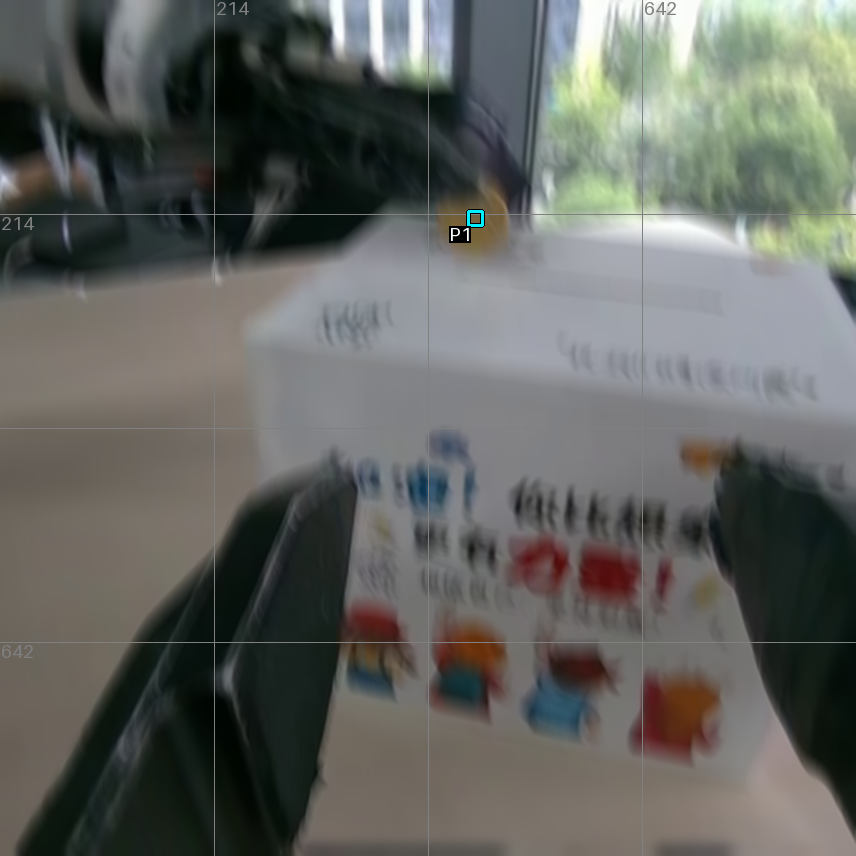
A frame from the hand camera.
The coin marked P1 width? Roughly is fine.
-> 24 mm
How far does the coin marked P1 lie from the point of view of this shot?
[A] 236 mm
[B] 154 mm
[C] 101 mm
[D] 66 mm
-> [A] 236 mm
